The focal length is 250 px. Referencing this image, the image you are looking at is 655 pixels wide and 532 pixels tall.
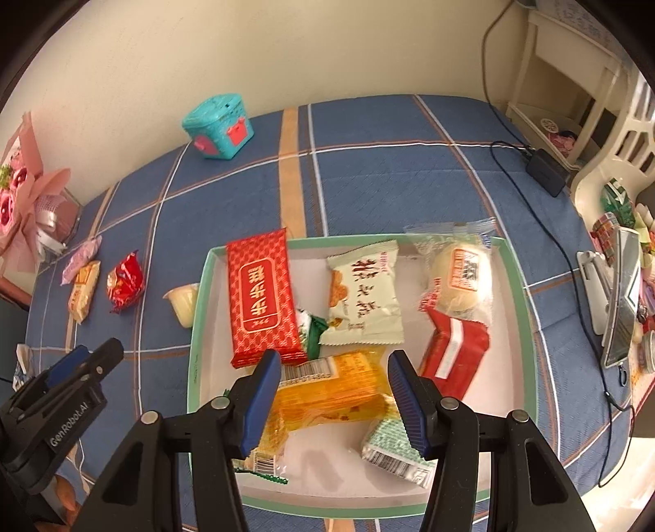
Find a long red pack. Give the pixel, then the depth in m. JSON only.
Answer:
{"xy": [262, 299], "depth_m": 0.188}

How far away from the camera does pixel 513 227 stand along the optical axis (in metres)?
0.230

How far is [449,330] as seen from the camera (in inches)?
6.10

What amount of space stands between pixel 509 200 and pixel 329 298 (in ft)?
0.836

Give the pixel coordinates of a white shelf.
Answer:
(573, 94)

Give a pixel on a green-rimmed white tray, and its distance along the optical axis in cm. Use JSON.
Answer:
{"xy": [517, 287], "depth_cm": 18.3}

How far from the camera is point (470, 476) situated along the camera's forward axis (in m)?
0.042

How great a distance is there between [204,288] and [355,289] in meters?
0.137

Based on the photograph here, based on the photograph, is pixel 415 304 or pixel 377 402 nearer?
pixel 377 402

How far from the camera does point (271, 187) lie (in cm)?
27.7

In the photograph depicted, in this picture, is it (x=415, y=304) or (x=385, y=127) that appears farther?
(x=385, y=127)

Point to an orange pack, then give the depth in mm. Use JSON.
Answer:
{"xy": [332, 393], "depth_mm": 144}

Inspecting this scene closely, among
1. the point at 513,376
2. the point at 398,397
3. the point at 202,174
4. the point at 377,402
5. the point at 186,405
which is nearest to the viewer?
the point at 398,397

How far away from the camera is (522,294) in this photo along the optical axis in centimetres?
17.6

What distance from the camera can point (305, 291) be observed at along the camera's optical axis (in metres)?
0.227

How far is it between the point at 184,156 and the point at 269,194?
0.234 metres

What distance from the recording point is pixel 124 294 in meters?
0.212

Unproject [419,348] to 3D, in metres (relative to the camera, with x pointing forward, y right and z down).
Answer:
(0.198, 0.073, 0.050)

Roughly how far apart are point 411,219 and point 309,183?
0.401 ft

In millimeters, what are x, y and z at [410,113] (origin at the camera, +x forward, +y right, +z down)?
(319, 126, -280)

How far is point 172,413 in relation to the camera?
0.644ft
